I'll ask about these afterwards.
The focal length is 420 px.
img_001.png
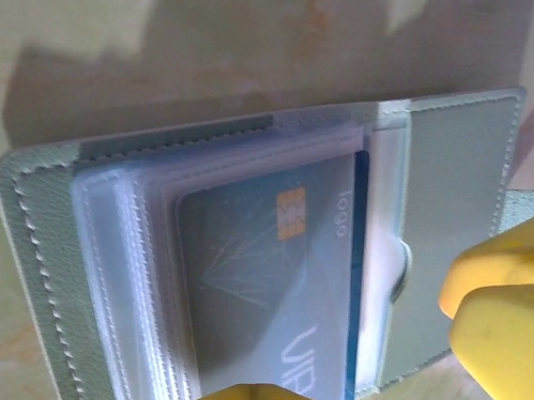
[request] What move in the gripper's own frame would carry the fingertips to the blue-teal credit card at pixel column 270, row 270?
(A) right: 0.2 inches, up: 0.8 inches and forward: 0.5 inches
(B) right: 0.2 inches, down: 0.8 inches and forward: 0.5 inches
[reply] A
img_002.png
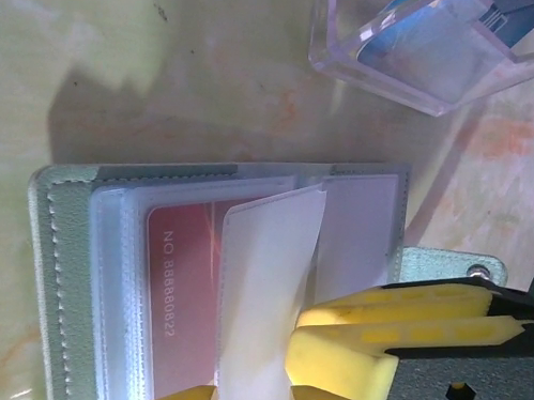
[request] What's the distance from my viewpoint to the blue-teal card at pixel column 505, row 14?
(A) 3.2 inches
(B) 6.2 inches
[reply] B
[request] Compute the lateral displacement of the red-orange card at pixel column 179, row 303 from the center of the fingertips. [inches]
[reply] Left: 0.7 inches
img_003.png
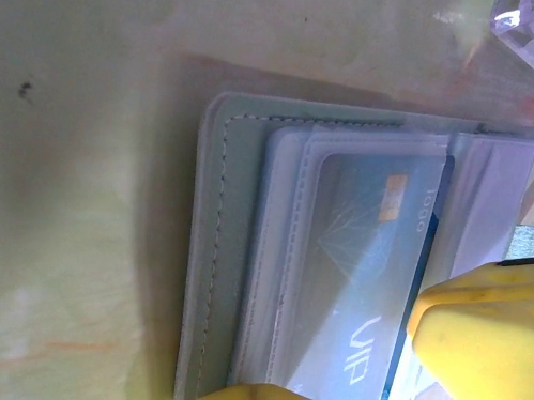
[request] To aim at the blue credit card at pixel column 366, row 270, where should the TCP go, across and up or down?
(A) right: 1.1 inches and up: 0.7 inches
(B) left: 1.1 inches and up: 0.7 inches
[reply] A
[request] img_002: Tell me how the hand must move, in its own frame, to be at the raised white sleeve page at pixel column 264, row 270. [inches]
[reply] Right: 0.1 inches, up: 0.2 inches and forward: 1.6 inches
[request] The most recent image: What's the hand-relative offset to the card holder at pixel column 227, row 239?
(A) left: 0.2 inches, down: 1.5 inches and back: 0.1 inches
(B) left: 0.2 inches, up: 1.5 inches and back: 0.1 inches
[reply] B
